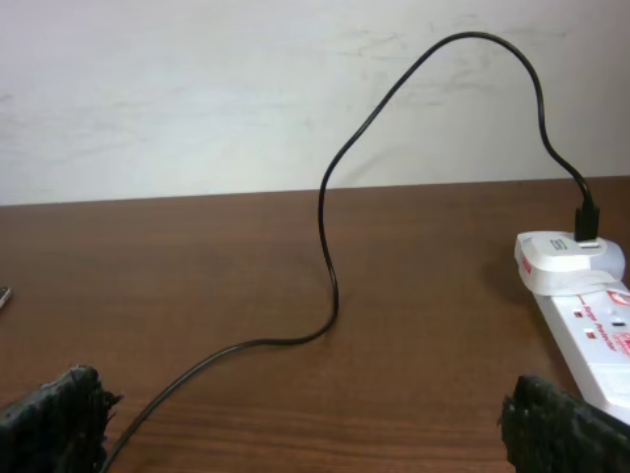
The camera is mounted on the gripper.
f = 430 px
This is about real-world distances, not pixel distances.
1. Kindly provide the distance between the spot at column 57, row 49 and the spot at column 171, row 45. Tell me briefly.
~16.4 cm
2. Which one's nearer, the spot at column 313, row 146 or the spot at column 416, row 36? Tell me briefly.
The spot at column 416, row 36.
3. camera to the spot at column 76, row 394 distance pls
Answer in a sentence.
The camera is 8.4 cm from the spot at column 76, row 394.
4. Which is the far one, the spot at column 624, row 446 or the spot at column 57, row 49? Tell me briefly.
the spot at column 57, row 49
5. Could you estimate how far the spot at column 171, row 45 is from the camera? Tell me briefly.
Estimated at 55.1 cm.
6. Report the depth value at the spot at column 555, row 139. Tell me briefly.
56.0 cm or so.
